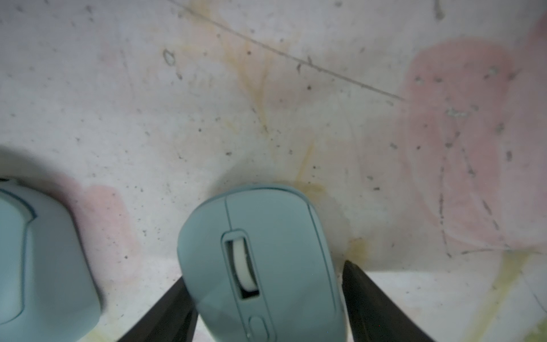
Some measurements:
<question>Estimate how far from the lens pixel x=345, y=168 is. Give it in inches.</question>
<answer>3.2 inches</answer>
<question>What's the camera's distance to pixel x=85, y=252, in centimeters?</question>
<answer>10.8 centimeters</answer>
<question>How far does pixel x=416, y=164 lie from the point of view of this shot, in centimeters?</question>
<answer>8.0 centimeters</answer>
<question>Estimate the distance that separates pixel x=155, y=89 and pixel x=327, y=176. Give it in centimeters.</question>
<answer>7.7 centimeters</answer>
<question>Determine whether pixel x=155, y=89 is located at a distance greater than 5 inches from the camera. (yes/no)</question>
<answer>no</answer>
